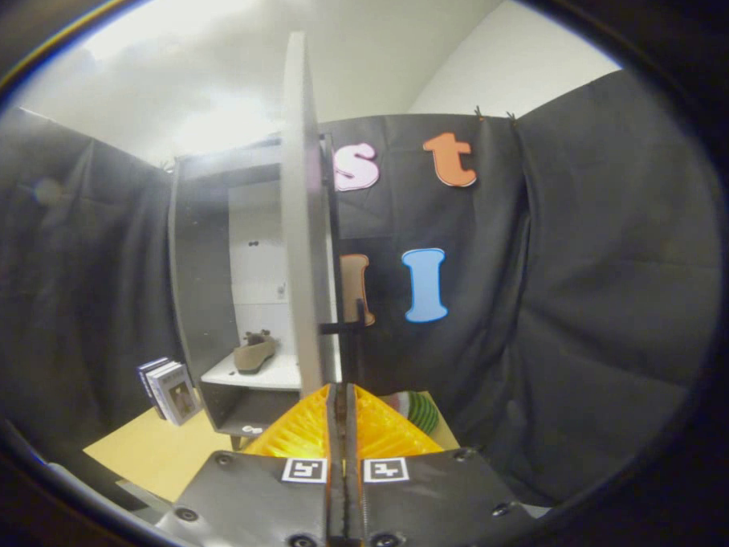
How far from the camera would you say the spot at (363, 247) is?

Depth: 28.4 cm.

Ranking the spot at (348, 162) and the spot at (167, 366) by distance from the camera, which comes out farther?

The spot at (348, 162) is the farther one.

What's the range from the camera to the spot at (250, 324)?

I'd estimate 18.3 cm.

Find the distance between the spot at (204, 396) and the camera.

Looks like 13.1 cm.

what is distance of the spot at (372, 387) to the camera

Depth: 29.9 cm.

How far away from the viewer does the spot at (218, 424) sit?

Close to 13.4 cm.

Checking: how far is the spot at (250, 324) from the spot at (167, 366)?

The distance is about 12.5 cm.

